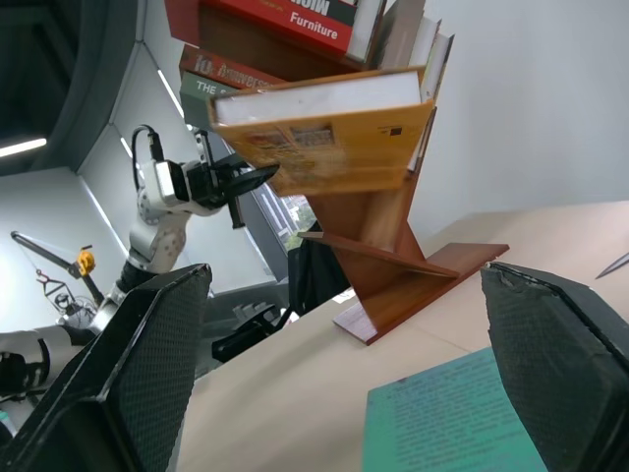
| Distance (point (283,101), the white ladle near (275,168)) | Not in this picture. |
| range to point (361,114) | 0.31 m. |
